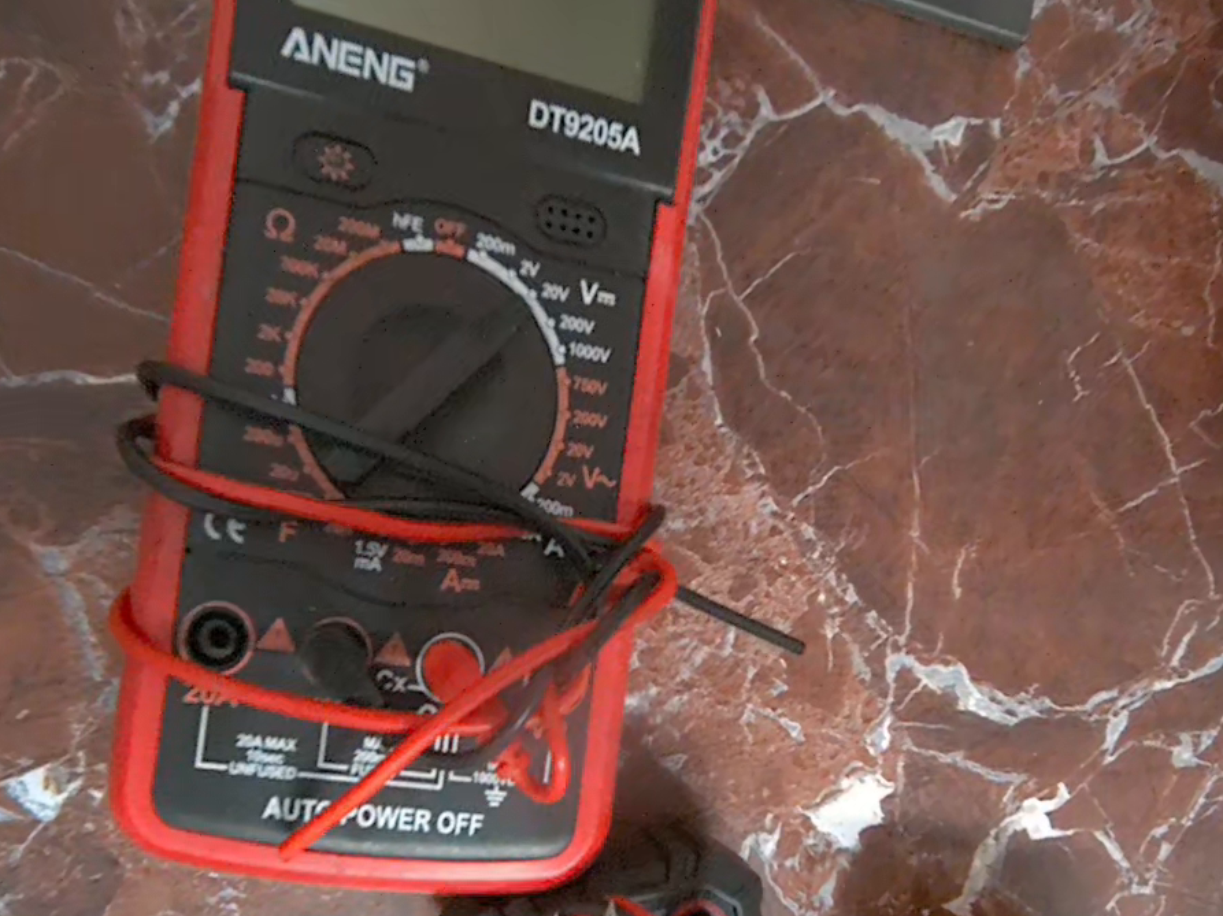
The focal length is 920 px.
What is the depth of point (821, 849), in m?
0.218
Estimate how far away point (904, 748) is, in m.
0.222
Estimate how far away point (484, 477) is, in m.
0.150
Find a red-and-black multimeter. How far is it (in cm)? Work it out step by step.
Position in the image: (459, 45)
Opposite edges: (174, 311), (667, 345)
Apparent size = √((667 − 174)² + (345 − 311)²) = 494 px
Physical size ≈ 8.3 cm
Depth = focal length × physical size / apparent size = 920 × 8.3 / 494 = 15.5 cm
